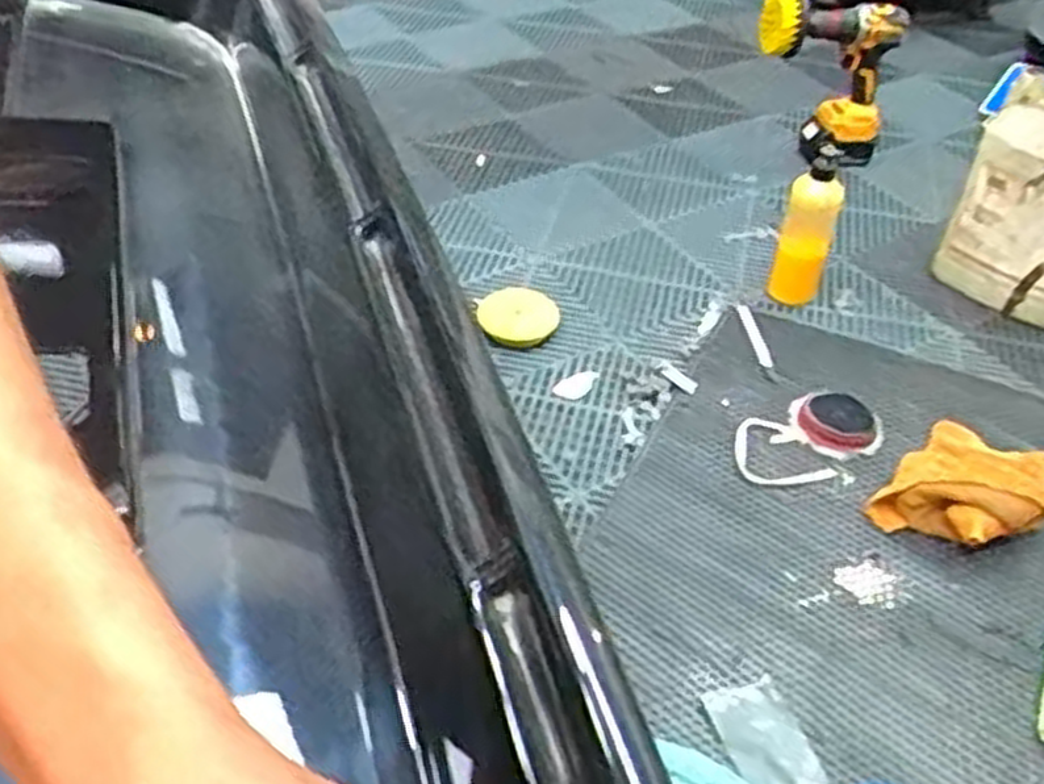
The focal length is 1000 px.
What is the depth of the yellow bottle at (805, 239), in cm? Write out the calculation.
Edge pixels: (820, 180), (787, 306)
True span ≈ 18.7 cm
Span in pixels = √((820 - 787)² + (306 - 180)²) = 130 px
Distance from the camera = focal length · true span / span in pixels = 1000 · 18.7 / 130 = 143.8 cm
